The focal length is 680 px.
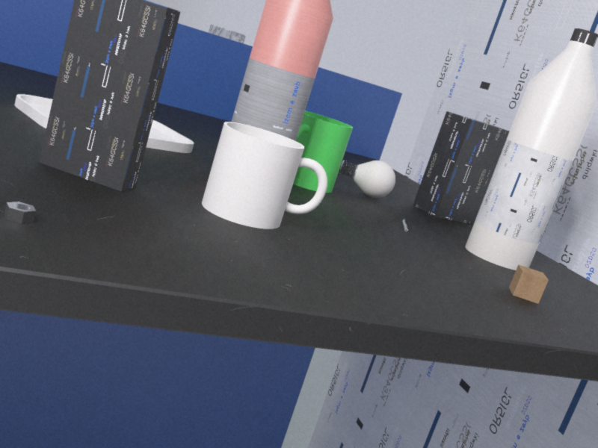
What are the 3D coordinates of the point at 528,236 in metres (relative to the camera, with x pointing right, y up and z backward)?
(0.297, -0.016, -0.875)

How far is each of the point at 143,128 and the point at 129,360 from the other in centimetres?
99.8

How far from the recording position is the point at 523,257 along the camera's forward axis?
2.904 feet

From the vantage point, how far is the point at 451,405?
4.420ft

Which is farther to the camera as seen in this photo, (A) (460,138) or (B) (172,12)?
(A) (460,138)

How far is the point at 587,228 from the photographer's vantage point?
1.123 meters

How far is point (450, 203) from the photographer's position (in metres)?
1.086

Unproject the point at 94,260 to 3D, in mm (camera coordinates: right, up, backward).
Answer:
(-146, -26, -483)

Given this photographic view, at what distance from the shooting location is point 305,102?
87.0cm

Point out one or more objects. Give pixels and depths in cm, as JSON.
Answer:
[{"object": "bulb", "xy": [371, 177], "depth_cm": 105.0}, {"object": "mug", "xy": [321, 148], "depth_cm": 97.0}, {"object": "box", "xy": [460, 168], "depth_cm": 106.8}]

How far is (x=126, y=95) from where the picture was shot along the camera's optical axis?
0.651 m

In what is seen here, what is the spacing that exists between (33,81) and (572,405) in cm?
103.9

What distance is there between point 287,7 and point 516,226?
39.8 cm

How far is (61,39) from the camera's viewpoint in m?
1.280

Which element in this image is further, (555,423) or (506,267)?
(555,423)

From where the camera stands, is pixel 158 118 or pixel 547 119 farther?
pixel 158 118

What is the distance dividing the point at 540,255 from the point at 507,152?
24.0cm

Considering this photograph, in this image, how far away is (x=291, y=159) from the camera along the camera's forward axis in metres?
0.692
